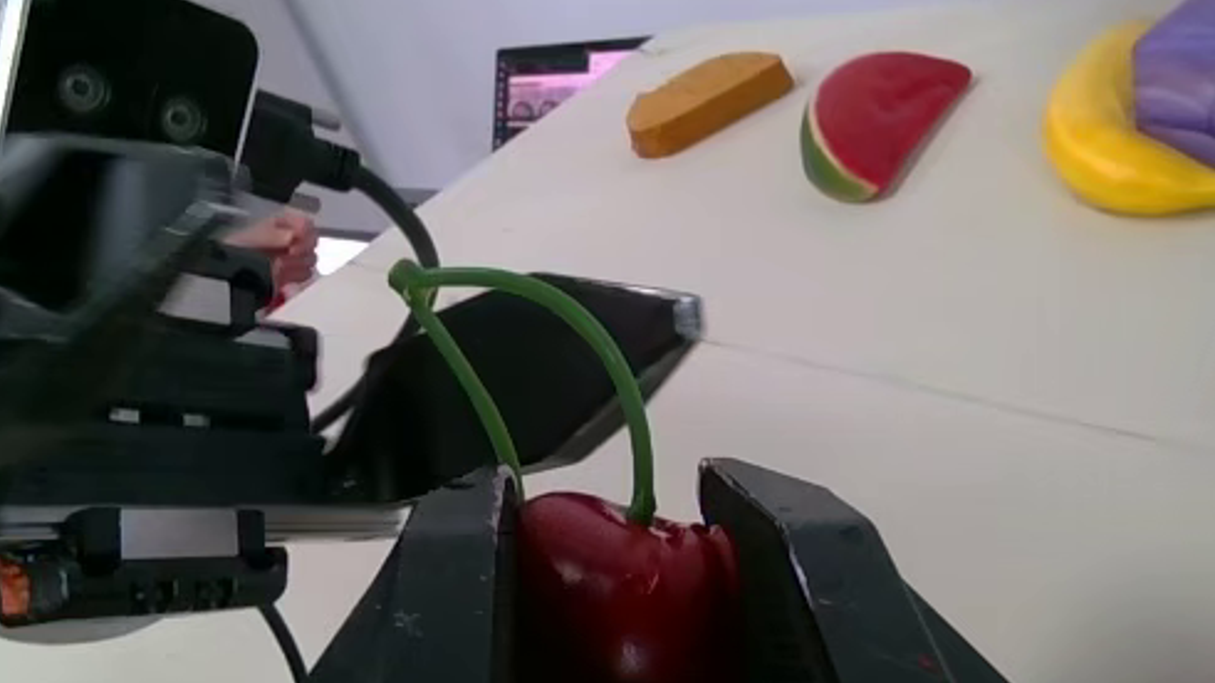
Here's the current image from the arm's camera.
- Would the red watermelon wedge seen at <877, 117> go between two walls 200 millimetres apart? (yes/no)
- Yes.
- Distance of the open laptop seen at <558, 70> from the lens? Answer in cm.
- Roughly 108.3 centimetres.
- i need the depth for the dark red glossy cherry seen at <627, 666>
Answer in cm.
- Roughly 7.9 centimetres.
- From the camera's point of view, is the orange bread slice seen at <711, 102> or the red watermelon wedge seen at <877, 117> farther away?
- The orange bread slice.
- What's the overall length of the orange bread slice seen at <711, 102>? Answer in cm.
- Roughly 11.4 centimetres.
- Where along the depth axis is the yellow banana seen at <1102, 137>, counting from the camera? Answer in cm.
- Roughly 43.3 centimetres.
